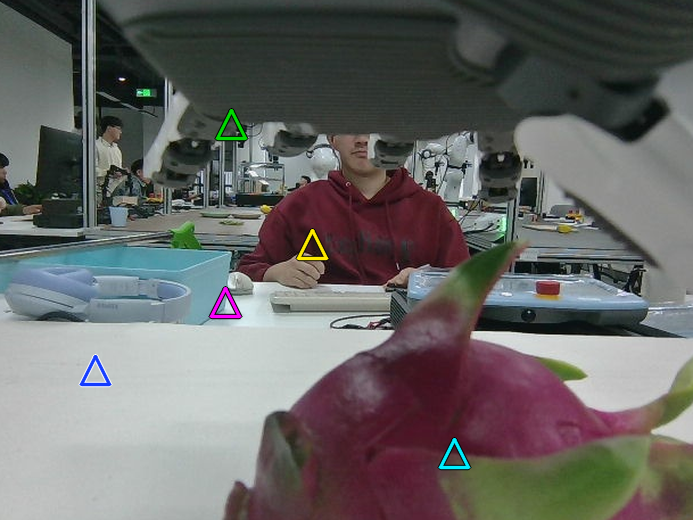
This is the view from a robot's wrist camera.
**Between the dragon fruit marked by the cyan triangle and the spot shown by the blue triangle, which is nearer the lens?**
The dragon fruit marked by the cyan triangle.

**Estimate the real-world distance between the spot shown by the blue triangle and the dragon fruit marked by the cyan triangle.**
35.2 cm.

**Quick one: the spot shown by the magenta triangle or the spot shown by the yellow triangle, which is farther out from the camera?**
The spot shown by the yellow triangle.

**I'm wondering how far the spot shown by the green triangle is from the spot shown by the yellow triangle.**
124.7 cm.

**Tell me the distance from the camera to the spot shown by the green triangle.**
16.3 cm.

